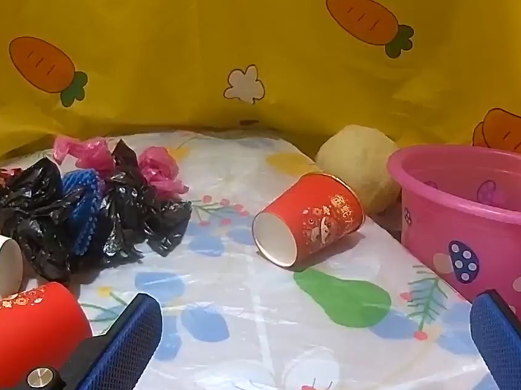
> Would the pink bucket @ x=507, y=222 appear on the left or right if this photo were shown mirrored?
left
> If the photo were rotated a quarter turn counterclockwise, would the pink bucket @ x=507, y=222 end up nearer the bottom or top?
top
